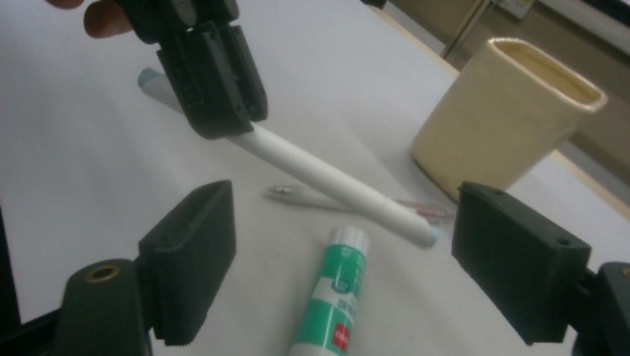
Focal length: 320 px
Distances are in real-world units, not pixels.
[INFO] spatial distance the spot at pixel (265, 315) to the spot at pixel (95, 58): 23 centimeters.
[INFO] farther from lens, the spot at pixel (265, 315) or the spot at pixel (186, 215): The spot at pixel (265, 315).
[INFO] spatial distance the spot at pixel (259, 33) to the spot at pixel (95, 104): 20 centimeters.
